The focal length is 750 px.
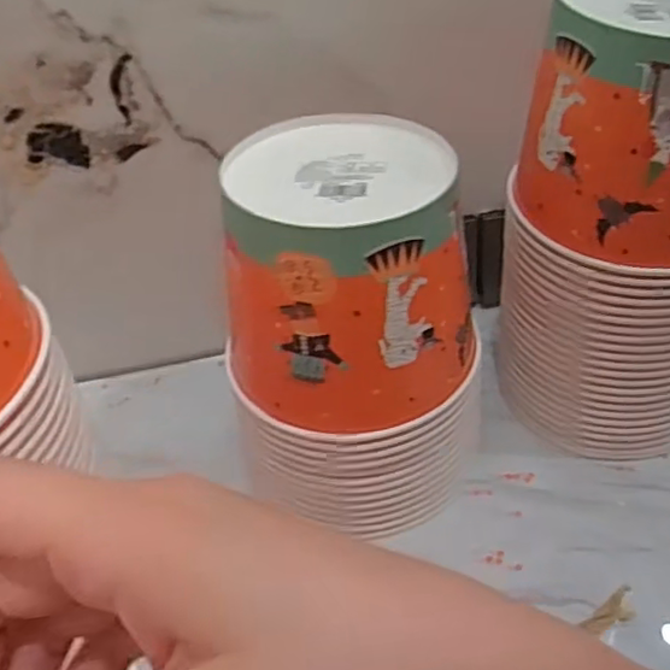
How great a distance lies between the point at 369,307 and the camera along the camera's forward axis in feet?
1.293

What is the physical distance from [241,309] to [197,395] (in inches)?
7.90

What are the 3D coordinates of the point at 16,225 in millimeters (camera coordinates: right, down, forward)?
(-212, -76, 541)

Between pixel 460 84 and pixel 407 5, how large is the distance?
6.9cm

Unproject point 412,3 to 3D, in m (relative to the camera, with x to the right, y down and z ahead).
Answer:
(0.053, -0.226, 0.491)

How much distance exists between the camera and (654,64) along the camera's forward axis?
0.351 metres

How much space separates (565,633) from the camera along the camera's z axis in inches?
9.03

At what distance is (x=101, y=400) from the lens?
0.611 meters

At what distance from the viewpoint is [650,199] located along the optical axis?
0.390 m

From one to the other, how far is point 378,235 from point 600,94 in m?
0.142

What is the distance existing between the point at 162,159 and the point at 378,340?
0.228 meters

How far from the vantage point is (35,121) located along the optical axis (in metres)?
0.504

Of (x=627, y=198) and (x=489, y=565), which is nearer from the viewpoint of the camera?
(x=627, y=198)

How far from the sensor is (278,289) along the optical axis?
0.400 meters

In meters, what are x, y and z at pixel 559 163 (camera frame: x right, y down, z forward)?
(0.130, -0.099, 0.414)

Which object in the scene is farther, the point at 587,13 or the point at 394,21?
the point at 394,21

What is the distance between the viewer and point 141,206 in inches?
21.45

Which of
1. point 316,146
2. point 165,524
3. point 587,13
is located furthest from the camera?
point 316,146

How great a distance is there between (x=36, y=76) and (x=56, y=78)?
11 millimetres

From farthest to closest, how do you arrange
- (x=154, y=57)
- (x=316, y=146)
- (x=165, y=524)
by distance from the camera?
(x=154, y=57) → (x=316, y=146) → (x=165, y=524)

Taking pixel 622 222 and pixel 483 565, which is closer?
pixel 622 222

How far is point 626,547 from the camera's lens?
471 millimetres

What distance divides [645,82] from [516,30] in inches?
6.75
